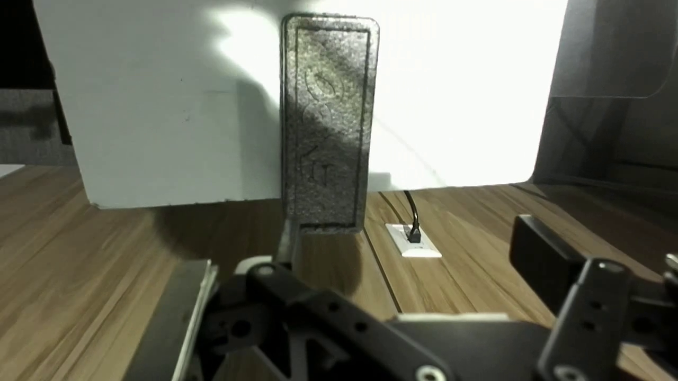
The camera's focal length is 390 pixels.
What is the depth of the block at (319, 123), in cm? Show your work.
True size ≈ 5.2 cm
Endpoints: (281, 121), (370, 127)
Apparent size = √((370 - 281)² + (127 - 121)²) = 89 px
Depth = focal length · true size / apparent size = 390 · 5.2 / 89 = 22.8 cm
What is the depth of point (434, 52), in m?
0.23
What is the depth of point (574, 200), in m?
1.15
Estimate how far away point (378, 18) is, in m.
0.23
